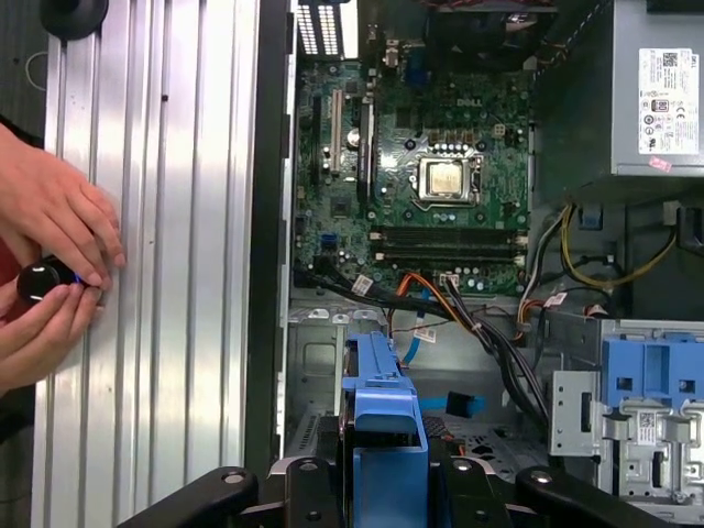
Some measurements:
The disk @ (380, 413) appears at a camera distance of 13.0cm.
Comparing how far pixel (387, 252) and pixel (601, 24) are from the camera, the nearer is pixel (601, 24).
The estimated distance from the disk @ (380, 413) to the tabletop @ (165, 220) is 43.5cm.
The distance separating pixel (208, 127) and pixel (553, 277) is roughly 41.6cm.
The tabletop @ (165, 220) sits 49.3cm from the camera.
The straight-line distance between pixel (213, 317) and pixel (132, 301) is 9.6cm.
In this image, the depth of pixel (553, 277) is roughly 46.4cm.
